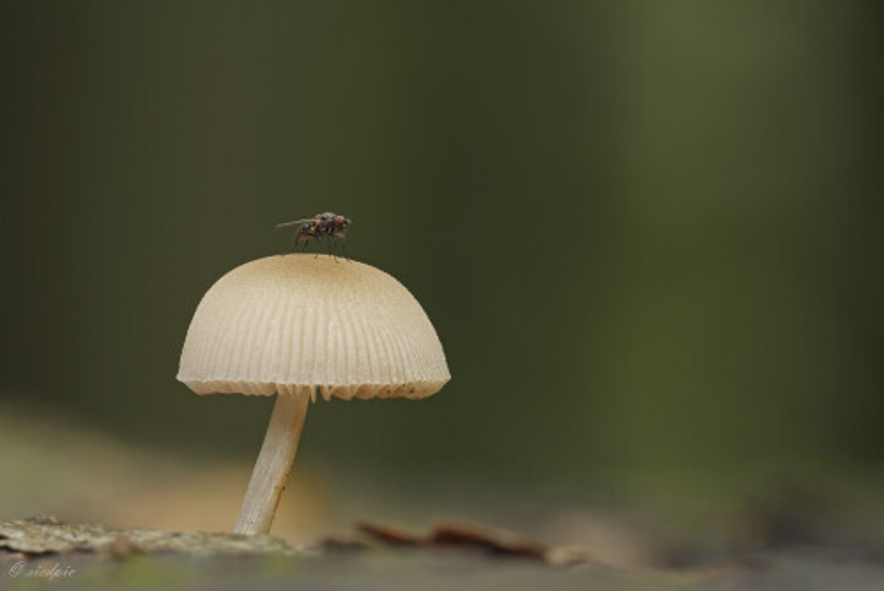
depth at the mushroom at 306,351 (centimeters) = 12.5
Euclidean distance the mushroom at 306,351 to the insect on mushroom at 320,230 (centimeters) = 1.5
